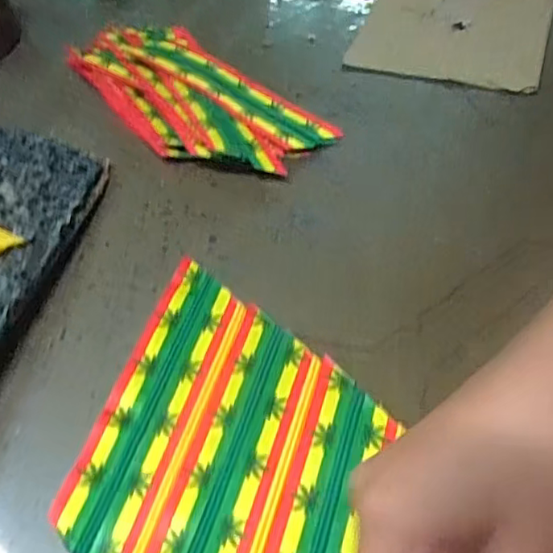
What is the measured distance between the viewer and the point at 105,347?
0.343 meters

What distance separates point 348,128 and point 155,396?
0.260 m

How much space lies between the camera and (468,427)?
18.6cm

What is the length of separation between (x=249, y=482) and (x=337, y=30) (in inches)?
16.67

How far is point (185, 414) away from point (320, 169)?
21.2 centimetres

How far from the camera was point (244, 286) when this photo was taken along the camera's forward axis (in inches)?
14.35

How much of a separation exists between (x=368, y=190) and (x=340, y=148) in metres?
0.047

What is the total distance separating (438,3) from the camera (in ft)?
1.844

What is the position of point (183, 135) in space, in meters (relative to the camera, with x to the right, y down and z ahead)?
(-0.068, -0.102, 0.435)

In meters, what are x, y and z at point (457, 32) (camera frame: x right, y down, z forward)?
(0.161, -0.216, 0.538)

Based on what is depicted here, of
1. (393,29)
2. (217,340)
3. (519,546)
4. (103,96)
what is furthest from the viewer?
(393,29)

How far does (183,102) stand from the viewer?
447 millimetres

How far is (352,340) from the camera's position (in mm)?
336

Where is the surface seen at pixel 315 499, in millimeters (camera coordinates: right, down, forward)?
(18, 106, 282)

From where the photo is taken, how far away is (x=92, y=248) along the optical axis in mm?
396

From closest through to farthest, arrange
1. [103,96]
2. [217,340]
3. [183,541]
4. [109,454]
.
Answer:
[183,541]
[109,454]
[217,340]
[103,96]

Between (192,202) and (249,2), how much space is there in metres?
0.298

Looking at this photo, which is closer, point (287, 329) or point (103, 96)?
point (287, 329)

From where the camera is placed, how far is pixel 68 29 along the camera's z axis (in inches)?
22.58

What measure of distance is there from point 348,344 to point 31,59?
421 millimetres

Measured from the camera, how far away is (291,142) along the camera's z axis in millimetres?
441

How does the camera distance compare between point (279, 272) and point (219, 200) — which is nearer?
point (279, 272)

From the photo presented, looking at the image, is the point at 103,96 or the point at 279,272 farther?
the point at 103,96
